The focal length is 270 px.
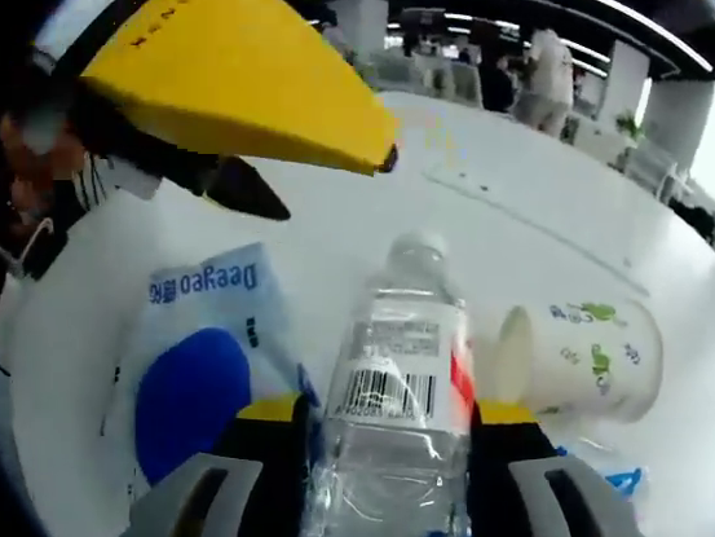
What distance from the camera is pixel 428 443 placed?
0.064 meters

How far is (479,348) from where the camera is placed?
0.146 meters

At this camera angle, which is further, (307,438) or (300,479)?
(307,438)

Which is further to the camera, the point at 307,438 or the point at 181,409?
the point at 181,409

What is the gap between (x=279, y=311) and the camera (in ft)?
0.511

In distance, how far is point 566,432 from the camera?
9.3cm

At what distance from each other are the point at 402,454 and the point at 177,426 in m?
0.112

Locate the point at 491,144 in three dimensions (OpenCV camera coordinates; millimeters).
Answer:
(243, -234, 425)

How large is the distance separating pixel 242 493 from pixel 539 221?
0.318 meters

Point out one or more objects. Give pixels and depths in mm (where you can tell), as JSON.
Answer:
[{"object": "clear plastic bottle", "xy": [396, 391]}, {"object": "paper cup", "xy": [583, 351], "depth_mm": 81}]

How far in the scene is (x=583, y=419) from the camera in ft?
0.260

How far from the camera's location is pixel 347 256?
202mm

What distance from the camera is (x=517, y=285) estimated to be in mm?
181

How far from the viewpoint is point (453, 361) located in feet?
0.271

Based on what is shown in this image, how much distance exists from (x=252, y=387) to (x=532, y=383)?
12.9cm

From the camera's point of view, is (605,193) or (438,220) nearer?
(438,220)

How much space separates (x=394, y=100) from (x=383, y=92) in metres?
0.161

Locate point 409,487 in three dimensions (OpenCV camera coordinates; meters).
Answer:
(0.013, 0.061, 0.058)
